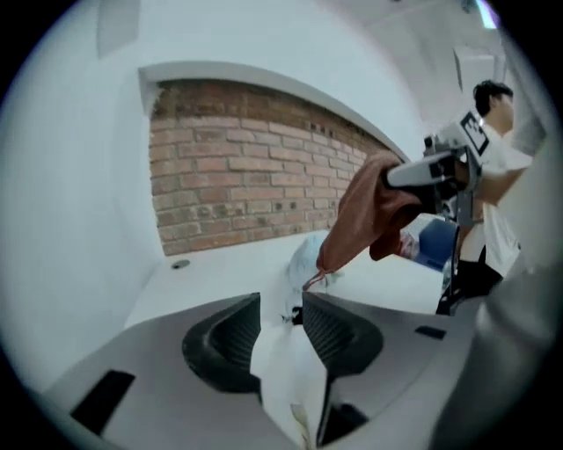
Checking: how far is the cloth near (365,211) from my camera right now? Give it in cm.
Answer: 15.0 cm
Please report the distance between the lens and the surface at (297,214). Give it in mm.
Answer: 684 mm
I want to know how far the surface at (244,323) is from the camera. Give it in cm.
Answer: 7.5 cm
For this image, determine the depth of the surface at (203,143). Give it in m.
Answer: 0.427 m
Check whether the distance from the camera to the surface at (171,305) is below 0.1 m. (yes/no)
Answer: no
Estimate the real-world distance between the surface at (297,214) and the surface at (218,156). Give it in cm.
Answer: 45.4 cm
